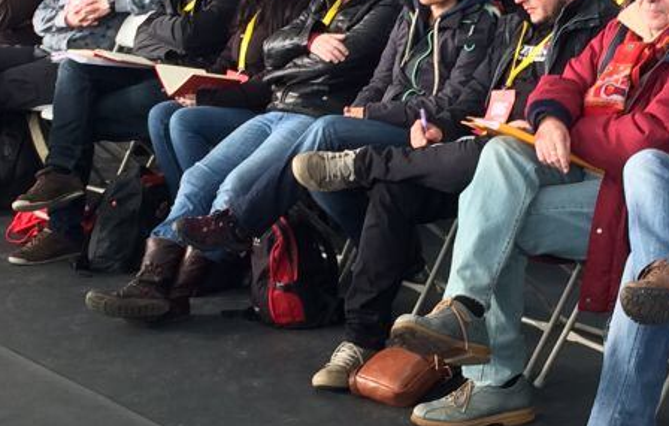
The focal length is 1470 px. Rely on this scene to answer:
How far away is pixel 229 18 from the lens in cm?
555

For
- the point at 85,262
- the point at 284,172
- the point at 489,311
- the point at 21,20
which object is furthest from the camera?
the point at 21,20

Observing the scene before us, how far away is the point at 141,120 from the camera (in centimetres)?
569

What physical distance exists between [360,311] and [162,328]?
2.60 ft

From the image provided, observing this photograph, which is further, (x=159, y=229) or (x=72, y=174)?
(x=72, y=174)

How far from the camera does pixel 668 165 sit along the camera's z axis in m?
3.38

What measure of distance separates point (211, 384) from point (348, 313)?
0.43 m

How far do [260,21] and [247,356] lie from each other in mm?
1492

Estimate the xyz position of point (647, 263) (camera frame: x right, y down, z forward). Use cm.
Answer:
(70, 11, 326)

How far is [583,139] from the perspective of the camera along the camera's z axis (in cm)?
368

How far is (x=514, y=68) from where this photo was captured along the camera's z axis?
13.8 ft

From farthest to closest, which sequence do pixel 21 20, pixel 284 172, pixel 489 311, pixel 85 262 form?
pixel 21 20 → pixel 85 262 → pixel 284 172 → pixel 489 311

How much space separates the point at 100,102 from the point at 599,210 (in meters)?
2.69

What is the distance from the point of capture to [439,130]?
4.16 m

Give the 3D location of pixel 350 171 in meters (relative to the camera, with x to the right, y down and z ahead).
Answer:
(0.04, -0.12, 4.12)

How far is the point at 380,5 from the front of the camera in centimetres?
491

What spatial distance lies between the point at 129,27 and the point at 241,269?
1376 mm

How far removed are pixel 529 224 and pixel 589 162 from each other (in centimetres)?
22

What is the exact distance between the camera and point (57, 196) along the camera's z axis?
5442 millimetres

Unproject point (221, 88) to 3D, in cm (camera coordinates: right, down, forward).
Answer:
(-38, -42, 506)

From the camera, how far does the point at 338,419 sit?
12.3 feet

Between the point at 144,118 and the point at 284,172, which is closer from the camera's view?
the point at 284,172
